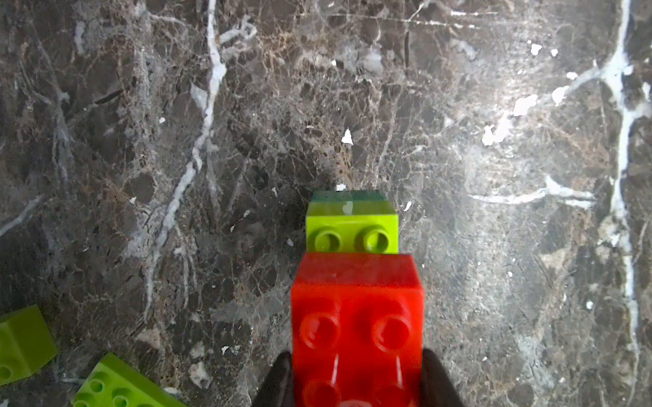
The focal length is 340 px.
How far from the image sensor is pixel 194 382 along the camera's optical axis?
223 mm

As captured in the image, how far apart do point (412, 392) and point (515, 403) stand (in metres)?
0.18

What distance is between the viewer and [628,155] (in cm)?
17.9

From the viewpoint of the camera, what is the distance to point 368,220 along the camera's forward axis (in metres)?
0.11

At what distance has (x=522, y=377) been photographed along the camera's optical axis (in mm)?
211

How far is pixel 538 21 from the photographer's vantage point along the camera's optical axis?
0.549ft

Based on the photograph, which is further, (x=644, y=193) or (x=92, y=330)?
(x=92, y=330)

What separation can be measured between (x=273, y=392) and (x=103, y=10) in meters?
0.20

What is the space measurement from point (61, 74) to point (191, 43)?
0.239 feet

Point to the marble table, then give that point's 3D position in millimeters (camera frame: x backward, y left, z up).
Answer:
(396,39), at (-174, -39, 83)

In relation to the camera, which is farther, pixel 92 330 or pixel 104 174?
pixel 92 330

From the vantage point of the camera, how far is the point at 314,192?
0.592 feet

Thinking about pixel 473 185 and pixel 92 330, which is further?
pixel 92 330

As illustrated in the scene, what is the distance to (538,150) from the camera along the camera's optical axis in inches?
7.15

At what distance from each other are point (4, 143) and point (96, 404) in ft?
0.49

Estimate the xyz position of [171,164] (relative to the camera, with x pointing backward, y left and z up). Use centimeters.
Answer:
(-19.5, 8.6, 2.1)

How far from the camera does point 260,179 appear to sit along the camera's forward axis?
0.19 m

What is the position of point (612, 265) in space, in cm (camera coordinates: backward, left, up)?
(-19.3, -17.2, -3.5)
